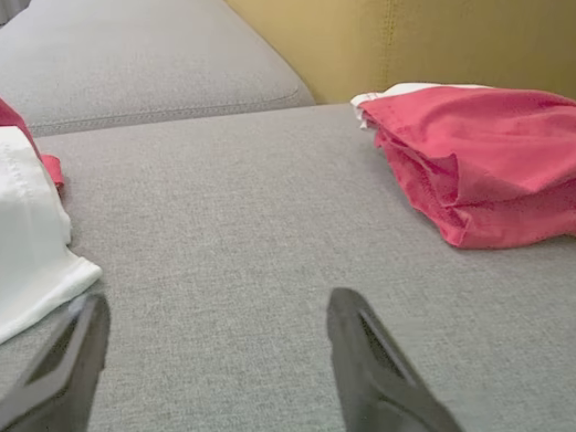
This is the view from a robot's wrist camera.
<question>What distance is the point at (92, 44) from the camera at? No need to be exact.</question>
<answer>~0.81 m</answer>
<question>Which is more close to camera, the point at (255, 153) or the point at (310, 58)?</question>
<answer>The point at (255, 153)</answer>
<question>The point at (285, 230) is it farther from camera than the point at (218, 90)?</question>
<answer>No</answer>
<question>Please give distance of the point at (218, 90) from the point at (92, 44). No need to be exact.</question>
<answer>~0.27 m</answer>
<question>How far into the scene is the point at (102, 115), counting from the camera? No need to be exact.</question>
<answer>~0.63 m</answer>
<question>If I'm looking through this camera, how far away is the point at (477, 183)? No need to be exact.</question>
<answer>~0.29 m</answer>
